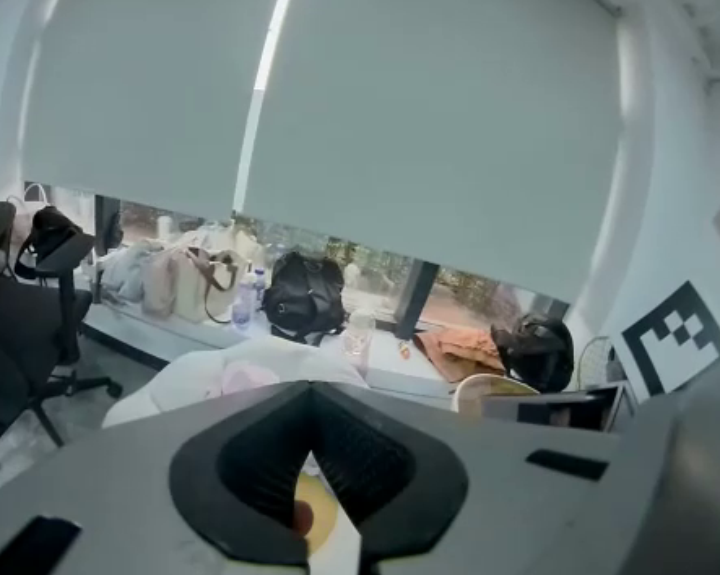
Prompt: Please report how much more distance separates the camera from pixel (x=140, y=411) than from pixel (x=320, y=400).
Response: 0.349 m

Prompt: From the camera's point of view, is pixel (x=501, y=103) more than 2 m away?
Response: no

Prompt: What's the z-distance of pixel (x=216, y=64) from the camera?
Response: 0.611 m

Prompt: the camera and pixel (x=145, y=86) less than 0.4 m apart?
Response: no

